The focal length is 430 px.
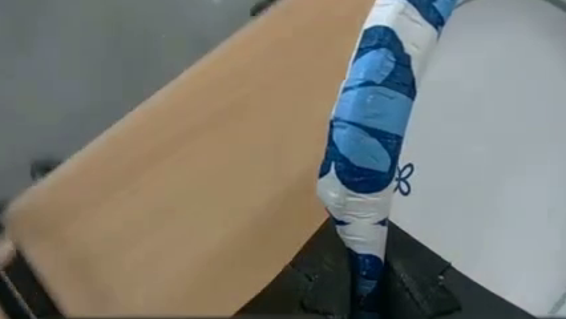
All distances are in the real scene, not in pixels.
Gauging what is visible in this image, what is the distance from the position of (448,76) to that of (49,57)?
36.69 inches

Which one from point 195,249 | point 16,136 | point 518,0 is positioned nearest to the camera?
point 518,0

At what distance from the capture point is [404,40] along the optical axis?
3.09 inches

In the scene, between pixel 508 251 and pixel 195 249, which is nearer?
pixel 508 251

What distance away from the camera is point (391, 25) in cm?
7.9

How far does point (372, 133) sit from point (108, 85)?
34.54 inches

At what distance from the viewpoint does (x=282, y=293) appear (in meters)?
0.065

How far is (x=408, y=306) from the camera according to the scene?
64mm

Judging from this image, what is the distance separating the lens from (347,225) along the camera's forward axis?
0.267 ft

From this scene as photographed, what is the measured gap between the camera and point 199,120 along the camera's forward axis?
0.248 m

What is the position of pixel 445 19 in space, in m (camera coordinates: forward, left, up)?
(0.082, -0.032, 0.028)

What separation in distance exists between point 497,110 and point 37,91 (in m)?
0.935

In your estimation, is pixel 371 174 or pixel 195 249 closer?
pixel 371 174

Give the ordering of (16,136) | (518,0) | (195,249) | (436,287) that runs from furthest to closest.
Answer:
(16,136) > (195,249) > (518,0) > (436,287)

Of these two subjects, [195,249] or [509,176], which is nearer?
[509,176]

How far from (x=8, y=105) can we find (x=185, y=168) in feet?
2.647

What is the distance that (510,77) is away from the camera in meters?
0.129

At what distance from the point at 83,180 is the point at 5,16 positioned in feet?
2.774

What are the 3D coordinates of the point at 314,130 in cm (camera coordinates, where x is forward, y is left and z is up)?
(24.3, -1.8, 1.6)

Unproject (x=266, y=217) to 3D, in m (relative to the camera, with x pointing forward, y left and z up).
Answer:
(0.240, 0.009, -0.032)

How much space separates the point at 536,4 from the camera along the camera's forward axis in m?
0.126

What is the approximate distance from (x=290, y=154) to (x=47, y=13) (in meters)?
0.860

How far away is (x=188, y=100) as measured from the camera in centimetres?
25.0
